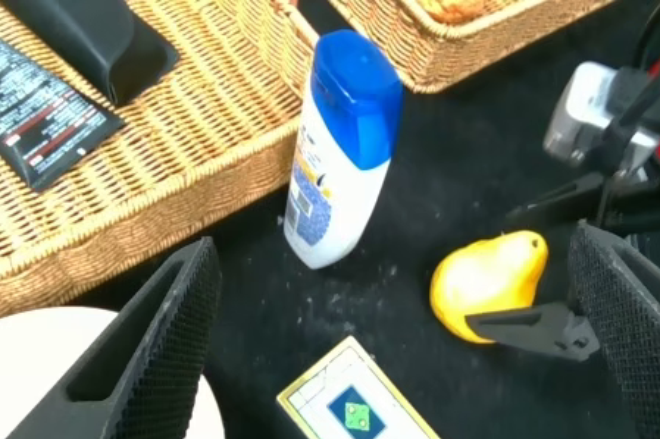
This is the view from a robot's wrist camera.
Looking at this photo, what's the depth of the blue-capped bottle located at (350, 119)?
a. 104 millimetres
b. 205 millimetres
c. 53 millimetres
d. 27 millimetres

b

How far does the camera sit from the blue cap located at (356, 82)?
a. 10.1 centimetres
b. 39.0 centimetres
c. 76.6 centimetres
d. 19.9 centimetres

d

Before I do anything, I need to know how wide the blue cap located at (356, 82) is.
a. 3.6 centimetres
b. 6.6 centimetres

a

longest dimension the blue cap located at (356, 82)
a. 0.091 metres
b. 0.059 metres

b

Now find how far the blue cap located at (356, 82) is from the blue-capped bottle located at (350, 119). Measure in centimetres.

1.5 centimetres

